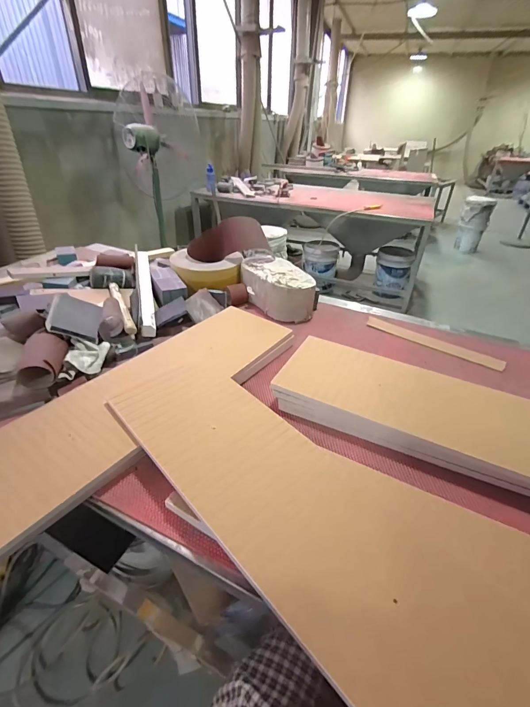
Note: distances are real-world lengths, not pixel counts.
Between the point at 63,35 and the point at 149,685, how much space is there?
2.598 metres

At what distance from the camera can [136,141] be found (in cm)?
177.4

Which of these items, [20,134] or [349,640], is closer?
[349,640]

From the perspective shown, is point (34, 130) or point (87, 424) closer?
point (87, 424)

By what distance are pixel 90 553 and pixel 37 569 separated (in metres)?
0.449

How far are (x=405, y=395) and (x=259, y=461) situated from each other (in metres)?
0.338

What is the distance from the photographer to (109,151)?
1991 mm

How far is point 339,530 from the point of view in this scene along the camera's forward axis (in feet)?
1.542

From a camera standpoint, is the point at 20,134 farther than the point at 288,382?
Yes

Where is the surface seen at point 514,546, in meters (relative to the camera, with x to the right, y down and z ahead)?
(0.349, 0.270, 0.475)

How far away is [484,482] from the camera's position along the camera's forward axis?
1.920ft

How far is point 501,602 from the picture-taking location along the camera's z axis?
414 mm

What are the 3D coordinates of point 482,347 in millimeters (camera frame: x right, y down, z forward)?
(585, -16, 911)

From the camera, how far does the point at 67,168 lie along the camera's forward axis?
5.883ft

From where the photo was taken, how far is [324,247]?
8.250 ft

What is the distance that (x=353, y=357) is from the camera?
2.530ft

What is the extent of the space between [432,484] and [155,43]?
9.131 ft

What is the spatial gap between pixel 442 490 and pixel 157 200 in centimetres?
204.8

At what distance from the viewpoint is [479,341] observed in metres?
0.932

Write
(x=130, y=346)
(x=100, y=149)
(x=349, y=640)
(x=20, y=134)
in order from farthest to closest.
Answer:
(x=100, y=149) → (x=20, y=134) → (x=130, y=346) → (x=349, y=640)

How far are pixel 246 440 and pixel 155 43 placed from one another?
264.0cm

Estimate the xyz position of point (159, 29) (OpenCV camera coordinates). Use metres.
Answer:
(-0.645, -1.969, 2.065)

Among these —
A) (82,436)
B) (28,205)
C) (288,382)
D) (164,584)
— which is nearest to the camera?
(82,436)
